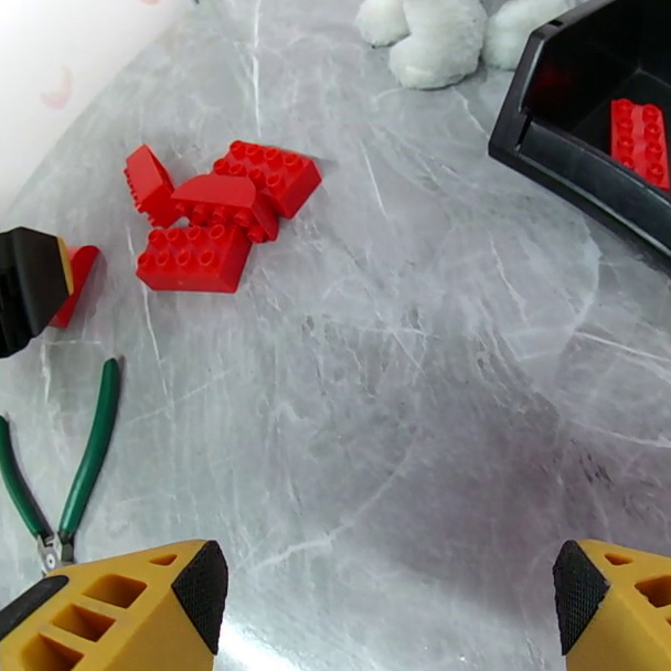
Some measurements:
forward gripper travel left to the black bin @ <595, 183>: 13.1 centimetres
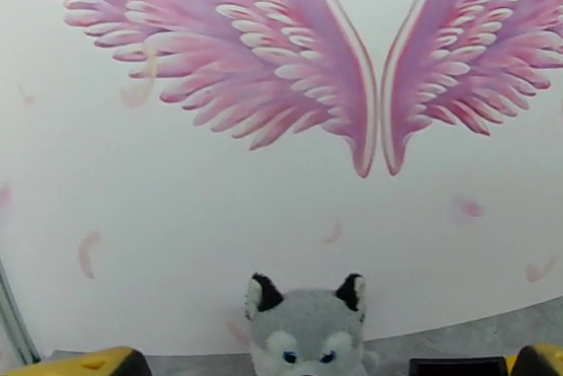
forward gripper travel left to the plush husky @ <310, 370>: 16.2 centimetres
